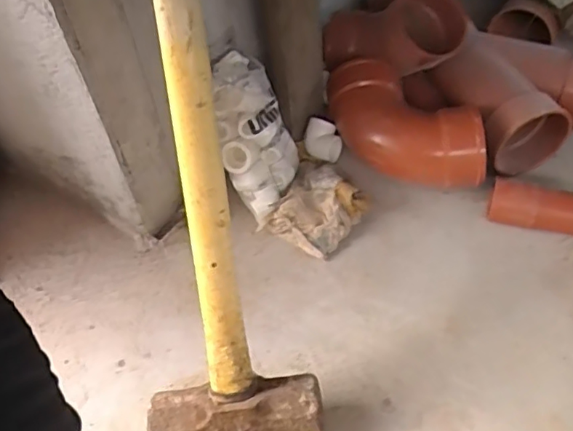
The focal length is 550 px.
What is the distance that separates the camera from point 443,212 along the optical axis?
30.22 inches

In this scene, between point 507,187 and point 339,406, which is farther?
point 507,187

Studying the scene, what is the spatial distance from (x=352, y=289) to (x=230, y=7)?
38.7 centimetres

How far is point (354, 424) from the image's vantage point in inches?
23.71

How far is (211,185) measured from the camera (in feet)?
1.531

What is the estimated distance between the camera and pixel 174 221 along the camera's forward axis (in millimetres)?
792

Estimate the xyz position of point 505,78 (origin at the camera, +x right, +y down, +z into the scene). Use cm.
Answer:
(29.5, -18.4, 73.9)

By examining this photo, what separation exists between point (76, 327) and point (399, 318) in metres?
0.409

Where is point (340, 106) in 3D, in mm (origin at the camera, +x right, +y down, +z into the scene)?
(80, -160, 806)

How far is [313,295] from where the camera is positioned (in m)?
0.701

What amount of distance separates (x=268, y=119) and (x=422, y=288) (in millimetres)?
297

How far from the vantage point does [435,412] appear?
0.606 m

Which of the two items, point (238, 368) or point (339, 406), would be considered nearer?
point (238, 368)

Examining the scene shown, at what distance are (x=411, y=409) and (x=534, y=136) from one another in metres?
0.441

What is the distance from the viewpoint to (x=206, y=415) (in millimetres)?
533

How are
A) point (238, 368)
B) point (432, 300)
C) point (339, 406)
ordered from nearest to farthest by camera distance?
point (238, 368), point (339, 406), point (432, 300)

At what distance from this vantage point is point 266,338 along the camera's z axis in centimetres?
67.1

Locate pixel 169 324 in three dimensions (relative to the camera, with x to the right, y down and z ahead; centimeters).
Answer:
(-14.9, 13.8, 69.2)

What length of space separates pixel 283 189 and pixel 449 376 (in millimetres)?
321

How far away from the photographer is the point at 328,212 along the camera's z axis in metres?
0.753

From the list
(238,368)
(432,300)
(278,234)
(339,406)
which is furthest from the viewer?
(278,234)

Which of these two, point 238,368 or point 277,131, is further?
point 277,131

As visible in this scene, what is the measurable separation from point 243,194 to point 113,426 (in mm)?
331
